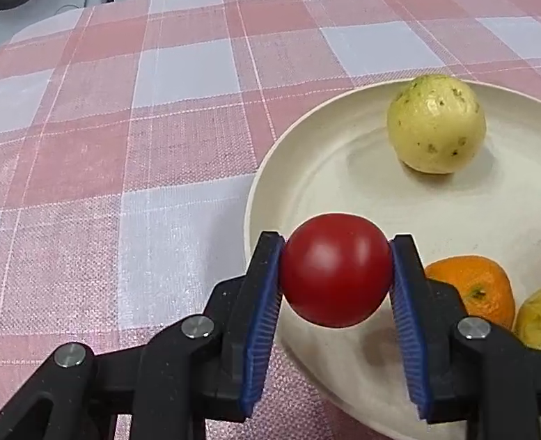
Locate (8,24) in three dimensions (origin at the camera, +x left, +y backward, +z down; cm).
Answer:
(85.3, -106.2, -54.6)

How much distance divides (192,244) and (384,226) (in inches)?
3.39

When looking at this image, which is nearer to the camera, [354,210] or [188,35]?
[354,210]

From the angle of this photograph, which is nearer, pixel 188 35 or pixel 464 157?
pixel 464 157

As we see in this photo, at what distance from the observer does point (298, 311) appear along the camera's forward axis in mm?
114

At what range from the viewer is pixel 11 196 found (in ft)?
0.698

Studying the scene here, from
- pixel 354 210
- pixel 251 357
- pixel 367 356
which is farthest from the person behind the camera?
pixel 354 210

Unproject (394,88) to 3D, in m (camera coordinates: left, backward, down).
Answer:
(-0.066, -0.216, -0.070)

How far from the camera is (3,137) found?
24.6 centimetres

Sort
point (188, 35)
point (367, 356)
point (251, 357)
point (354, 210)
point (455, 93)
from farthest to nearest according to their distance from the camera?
point (188, 35) > point (354, 210) > point (455, 93) > point (367, 356) > point (251, 357)

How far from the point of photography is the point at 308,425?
0.457 feet

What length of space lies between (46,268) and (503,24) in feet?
1.305

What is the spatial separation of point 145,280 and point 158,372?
11.1cm

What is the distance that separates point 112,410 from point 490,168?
0.204 meters

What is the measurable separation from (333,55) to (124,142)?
15.8 centimetres

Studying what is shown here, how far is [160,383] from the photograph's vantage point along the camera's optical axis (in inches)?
2.84

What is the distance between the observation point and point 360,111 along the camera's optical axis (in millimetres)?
214

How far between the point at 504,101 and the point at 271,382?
0.191 meters

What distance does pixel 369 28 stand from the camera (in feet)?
1.031

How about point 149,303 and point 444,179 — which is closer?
point 149,303

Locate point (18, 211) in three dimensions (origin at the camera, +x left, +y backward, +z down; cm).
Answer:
(13.8, -20.6, 0.3)

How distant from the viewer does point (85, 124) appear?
9.84 inches

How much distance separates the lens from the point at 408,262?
10.5cm
